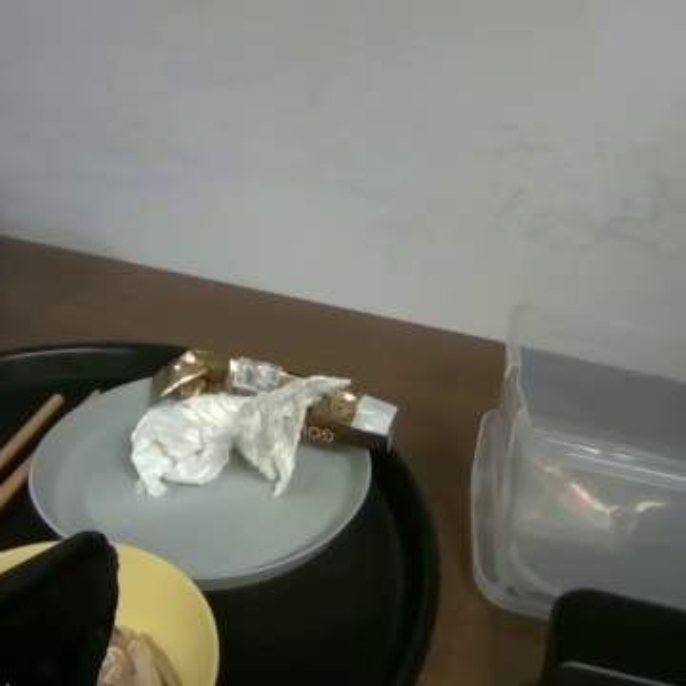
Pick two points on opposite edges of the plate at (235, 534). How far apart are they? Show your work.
Real size ≈ 17.8 cm
Edge pixels: (43, 442), (335, 536)
Size in the image = sqrt((335 - 43)^2 + (536 - 442)^2) = 307 px
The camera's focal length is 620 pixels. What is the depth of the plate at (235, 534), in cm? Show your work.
Distance from the camera = focal length * real size / size in the image = 620 * 17.8 / 307 = 35.9 cm
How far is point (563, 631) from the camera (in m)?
0.286
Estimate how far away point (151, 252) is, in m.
0.648
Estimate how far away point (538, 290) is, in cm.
60.8
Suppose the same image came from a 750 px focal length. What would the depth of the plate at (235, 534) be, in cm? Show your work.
Distance from the camera = focal length * real size / size in the image = 750 * 17.8 / 307 = 43.5 cm
